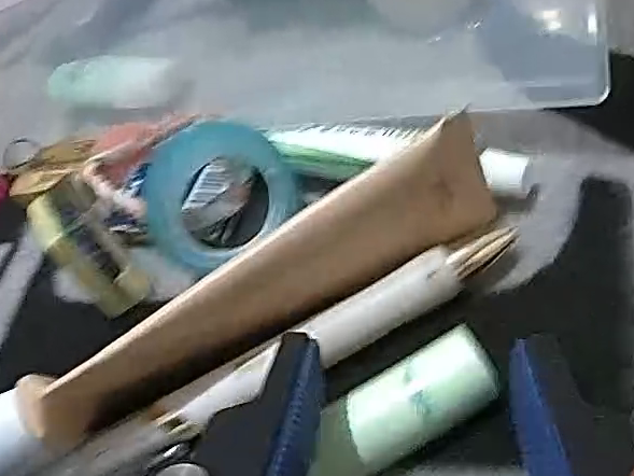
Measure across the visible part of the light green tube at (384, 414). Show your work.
Real size: about 1.7 cm
Endpoints: (365, 382), (410, 456)
Size in the image = sqrt((410 - 365)^2 + (456 - 382)^2) = 87 px
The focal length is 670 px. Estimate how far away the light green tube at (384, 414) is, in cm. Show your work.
Distance = focal length * real size / size in the image = 670 * 1.7 / 87 = 13.1 cm
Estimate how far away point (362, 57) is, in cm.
17.3
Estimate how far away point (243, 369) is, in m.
0.134
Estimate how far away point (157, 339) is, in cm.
13.2
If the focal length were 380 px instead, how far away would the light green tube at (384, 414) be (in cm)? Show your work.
Distance = focal length * real size / size in the image = 380 * 1.7 / 87 = 7.4 cm
